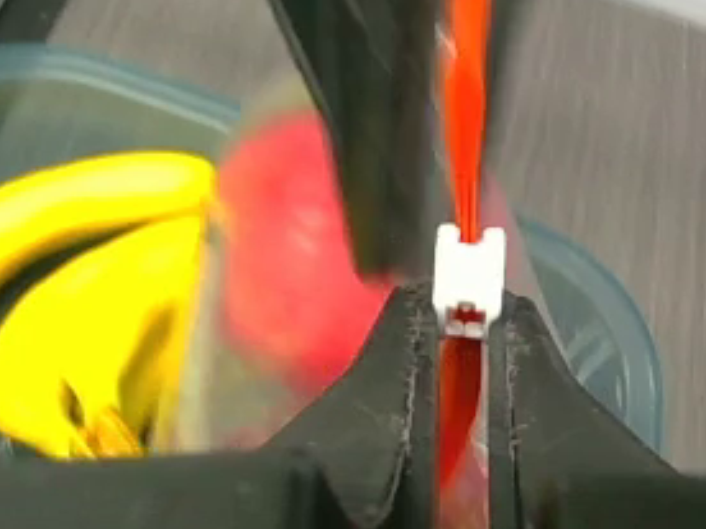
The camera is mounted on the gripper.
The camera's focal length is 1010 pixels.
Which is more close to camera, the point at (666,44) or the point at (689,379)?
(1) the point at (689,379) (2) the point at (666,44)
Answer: 1
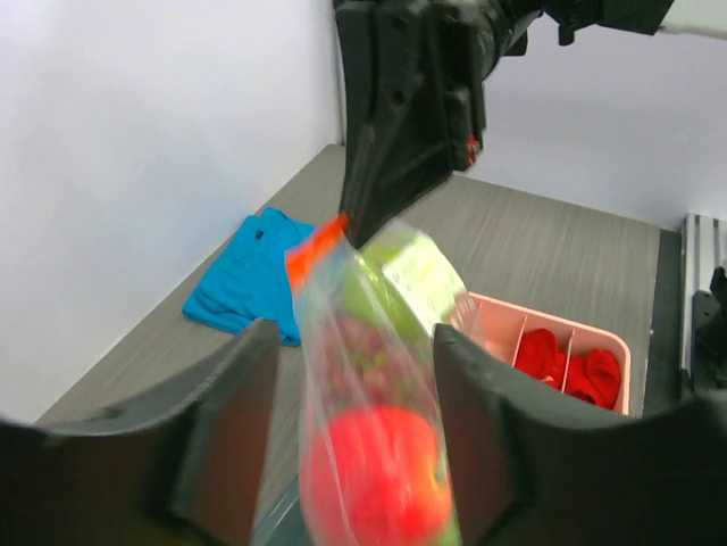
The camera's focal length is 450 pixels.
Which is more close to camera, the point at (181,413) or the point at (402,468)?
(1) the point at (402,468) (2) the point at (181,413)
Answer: 2
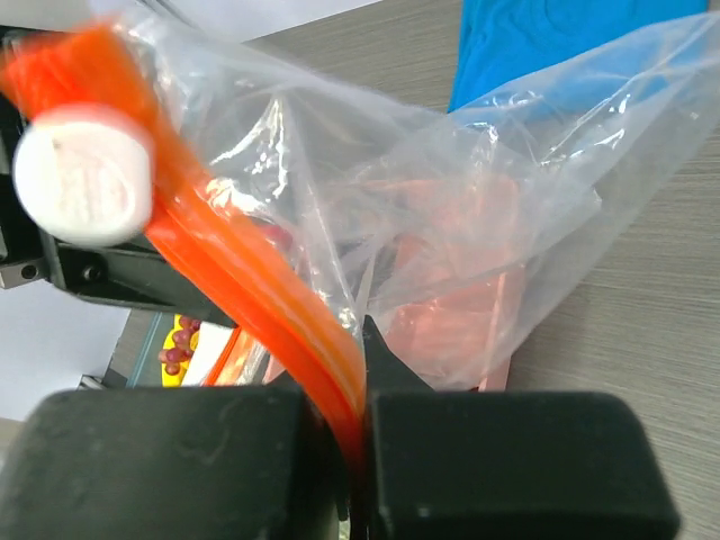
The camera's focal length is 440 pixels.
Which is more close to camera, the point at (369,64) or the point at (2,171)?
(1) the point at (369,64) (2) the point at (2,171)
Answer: 2
